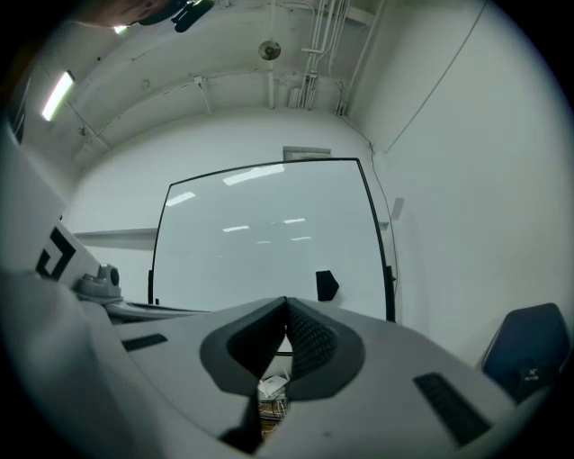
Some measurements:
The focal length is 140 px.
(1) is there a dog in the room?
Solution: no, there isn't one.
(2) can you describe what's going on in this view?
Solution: it's a wide fisheye view of a white-walled room, with a large dark-framed whiteboard standing in the middle. a pale gripper with dark ridged fingertips fills the lower part, and a dark blue chair back is off to the right. pipes and bright lights run along the ceiling.
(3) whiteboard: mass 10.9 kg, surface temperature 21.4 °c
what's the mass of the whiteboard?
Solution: the whiteboard's mass is 10.9 kg.
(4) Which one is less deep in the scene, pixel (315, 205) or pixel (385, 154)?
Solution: Pixel (315, 205)
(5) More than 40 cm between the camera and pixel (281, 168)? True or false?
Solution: True
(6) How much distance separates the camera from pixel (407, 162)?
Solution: ~82.5 cm
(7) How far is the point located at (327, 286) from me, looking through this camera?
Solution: ~45.6 cm
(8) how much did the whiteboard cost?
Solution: i can't tell the price of the whiteboard from a photo.
